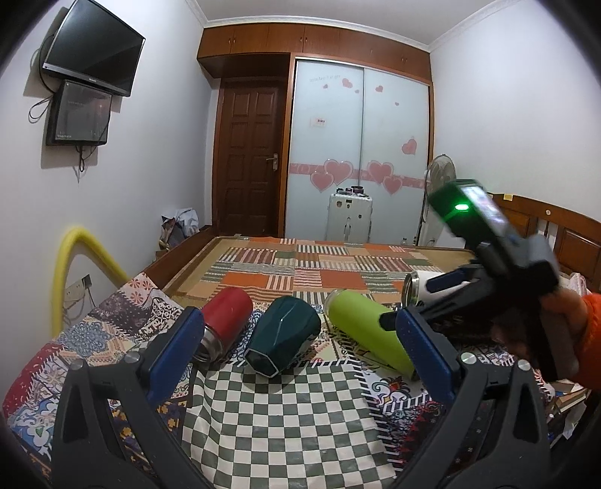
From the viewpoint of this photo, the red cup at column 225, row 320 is 0.25 metres away.
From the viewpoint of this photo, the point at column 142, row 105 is 1.09 metres away.
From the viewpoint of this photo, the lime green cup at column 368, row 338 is 0.26 metres away.
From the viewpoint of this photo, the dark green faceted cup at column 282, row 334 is 0.23 metres away.
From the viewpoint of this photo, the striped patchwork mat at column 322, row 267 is 1.03 metres away.
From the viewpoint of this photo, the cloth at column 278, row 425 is 0.16 metres away.
